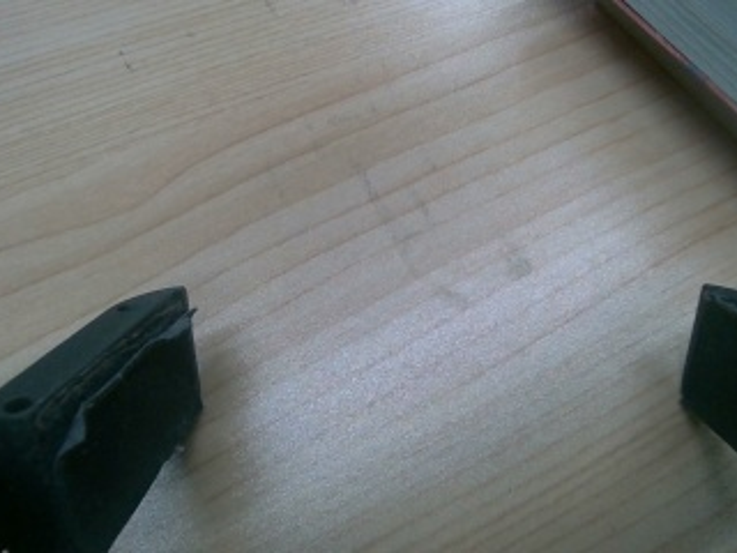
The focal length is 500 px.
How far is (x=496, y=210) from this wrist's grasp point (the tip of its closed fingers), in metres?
0.027

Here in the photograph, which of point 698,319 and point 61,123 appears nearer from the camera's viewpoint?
point 698,319

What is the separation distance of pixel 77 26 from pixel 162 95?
39mm

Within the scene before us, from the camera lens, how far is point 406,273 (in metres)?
0.108

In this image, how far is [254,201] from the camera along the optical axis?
0.385 feet

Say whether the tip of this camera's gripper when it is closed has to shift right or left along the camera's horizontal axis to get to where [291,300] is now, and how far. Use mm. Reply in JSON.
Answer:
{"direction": "left", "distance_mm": 30}

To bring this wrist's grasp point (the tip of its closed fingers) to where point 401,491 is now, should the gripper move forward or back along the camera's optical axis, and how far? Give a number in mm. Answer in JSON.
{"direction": "back", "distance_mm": 22}

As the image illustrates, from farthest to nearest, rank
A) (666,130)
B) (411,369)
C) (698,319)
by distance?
(666,130), (411,369), (698,319)

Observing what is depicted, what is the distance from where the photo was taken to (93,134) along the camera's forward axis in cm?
12.7

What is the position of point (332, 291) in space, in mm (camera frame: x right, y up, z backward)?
(-7, -3, -107)

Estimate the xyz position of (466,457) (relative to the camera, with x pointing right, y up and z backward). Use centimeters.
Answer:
(1.8, -3.4, -9.2)

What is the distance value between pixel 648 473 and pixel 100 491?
8.9cm

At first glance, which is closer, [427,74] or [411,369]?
[411,369]

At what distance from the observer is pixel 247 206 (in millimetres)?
117

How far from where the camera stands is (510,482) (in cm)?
9.0

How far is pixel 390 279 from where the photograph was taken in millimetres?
108

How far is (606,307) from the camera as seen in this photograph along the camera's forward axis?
0.337ft

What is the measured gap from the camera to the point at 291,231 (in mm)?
114

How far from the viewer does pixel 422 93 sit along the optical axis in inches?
5.05

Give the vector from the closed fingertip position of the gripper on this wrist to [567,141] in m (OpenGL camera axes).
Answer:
(0.035, 0.041, -0.007)

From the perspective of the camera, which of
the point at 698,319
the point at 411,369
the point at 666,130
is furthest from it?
the point at 666,130

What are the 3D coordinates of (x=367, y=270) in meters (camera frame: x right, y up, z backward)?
(0.000, 0.001, -0.109)

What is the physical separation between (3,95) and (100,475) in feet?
0.390

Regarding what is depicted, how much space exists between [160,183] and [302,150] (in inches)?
1.37

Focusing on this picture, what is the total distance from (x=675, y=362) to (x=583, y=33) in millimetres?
93

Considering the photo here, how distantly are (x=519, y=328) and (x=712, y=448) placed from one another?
1.63 inches
